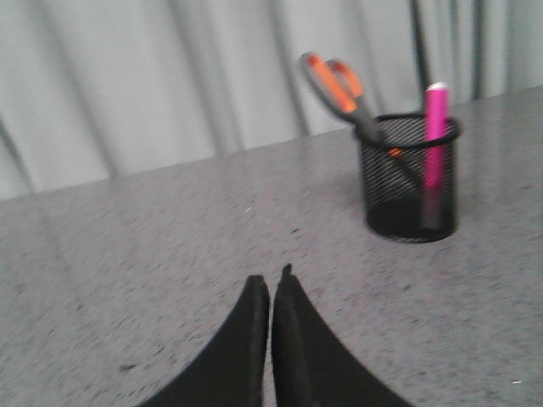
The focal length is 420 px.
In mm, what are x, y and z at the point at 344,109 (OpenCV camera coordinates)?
(60, -64, 348)

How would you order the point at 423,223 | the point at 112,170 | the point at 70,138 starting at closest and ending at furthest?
the point at 423,223
the point at 70,138
the point at 112,170

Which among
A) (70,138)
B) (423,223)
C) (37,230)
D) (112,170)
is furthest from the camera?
(112,170)

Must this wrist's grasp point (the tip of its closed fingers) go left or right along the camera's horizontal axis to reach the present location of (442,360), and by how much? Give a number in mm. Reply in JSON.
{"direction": "right", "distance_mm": 102}

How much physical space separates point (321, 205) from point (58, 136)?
376 mm

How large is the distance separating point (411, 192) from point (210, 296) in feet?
0.617

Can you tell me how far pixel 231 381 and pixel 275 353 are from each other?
0.038 m

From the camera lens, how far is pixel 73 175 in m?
0.604

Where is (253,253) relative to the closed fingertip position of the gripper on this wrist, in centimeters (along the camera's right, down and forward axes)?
(-1.7, 2.9, 26.9)

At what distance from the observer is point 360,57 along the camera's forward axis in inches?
24.85

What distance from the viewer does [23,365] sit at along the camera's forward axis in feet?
0.981

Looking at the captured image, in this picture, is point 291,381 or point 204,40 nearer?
point 291,381

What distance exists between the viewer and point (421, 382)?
0.789 feet

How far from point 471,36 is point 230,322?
74.5cm

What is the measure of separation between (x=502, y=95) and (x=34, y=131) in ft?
2.385

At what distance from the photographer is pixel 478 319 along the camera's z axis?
0.278 m

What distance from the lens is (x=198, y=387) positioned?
64 millimetres

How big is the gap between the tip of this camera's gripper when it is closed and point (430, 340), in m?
0.193

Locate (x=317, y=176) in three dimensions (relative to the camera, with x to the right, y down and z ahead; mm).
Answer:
(57, -12, 522)

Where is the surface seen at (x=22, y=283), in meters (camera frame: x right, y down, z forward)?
(-0.233, 0.091, 0.395)

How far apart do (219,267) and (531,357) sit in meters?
0.237

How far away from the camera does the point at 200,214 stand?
47.2cm

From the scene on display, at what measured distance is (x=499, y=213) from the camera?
0.387 m

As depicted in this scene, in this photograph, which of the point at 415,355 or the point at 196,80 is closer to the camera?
the point at 415,355

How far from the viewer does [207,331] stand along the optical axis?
0.303 metres

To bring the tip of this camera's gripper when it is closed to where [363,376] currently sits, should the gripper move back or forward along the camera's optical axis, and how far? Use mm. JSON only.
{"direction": "back", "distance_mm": 47}

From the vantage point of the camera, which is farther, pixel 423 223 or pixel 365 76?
pixel 365 76
